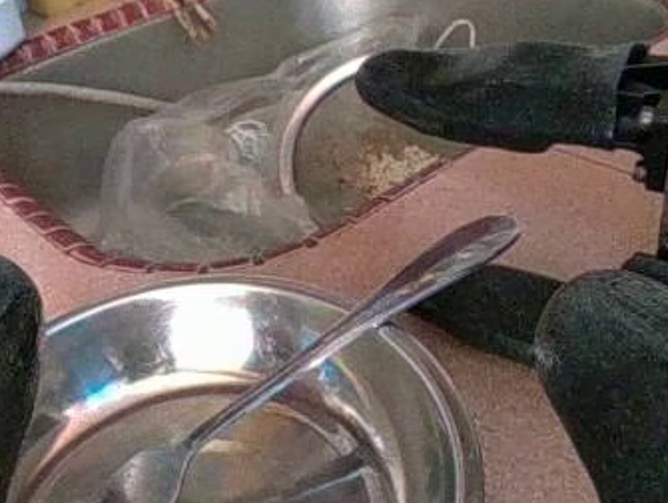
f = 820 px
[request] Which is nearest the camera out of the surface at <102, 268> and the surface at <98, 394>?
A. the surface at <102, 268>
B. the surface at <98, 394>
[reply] B.
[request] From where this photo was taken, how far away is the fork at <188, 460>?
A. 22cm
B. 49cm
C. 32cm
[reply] A.
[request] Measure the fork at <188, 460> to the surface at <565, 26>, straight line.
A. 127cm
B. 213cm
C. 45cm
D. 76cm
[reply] C.
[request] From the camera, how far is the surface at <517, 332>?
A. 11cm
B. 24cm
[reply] B.
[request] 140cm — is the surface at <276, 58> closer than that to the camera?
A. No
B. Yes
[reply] B.
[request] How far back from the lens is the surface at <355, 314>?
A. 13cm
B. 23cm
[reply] B.
